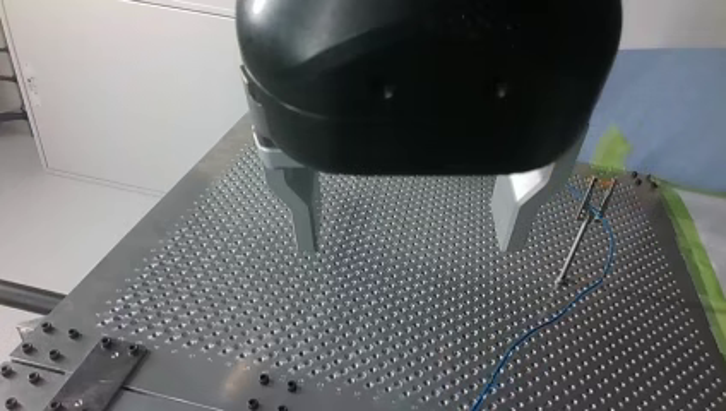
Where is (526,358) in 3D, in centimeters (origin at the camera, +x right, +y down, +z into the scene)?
(18.5, 16.1, 61.2)

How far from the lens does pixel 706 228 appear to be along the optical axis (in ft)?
2.971

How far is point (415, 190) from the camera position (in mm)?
892

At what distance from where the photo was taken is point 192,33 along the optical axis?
153.4cm

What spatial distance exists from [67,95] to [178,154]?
406mm

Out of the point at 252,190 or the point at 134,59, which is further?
the point at 134,59

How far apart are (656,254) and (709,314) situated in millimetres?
131

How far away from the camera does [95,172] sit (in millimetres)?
1930

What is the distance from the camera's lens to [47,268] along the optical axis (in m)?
1.607

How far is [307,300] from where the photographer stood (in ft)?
2.127

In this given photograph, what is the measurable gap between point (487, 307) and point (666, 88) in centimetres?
93.6

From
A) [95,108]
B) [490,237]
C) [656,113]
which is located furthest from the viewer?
[95,108]

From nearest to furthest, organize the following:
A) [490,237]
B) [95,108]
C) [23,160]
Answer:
1. [490,237]
2. [95,108]
3. [23,160]

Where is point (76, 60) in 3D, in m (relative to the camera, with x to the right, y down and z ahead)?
(-0.936, -0.514, 1.668)

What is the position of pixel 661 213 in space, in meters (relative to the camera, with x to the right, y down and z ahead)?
(0.521, -0.015, 0.930)

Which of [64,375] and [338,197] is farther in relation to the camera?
[338,197]

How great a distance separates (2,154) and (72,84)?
61.1 centimetres

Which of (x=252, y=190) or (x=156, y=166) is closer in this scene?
(x=252, y=190)

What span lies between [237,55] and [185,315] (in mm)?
1130

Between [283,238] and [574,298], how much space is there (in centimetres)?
41.2

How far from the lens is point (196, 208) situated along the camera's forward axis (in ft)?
2.555

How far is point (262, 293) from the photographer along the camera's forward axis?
0.651 metres

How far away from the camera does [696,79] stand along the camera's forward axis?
4.160 ft
